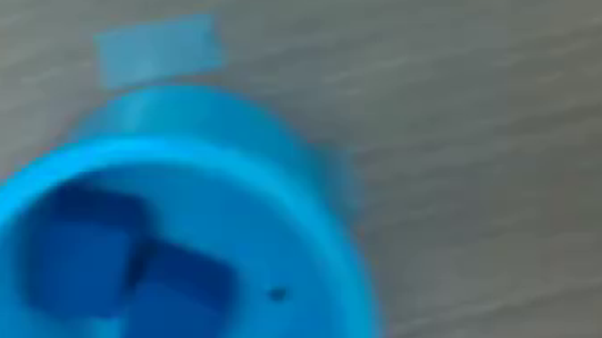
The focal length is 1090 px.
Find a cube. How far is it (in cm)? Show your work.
Position in the image: (177, 313)
Endpoints: (131, 299), (225, 327)
Apparent span = √((225 - 131)² + (327 - 299)²) = 98 px
Actual span ≈ 2.6 cm
Distance from the camera = focal length · actual span / apparent span = 1090 · 2.6 / 98 = 28.9 cm
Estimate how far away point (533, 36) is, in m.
0.29
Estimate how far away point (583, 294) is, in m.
0.31
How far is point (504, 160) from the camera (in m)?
0.30
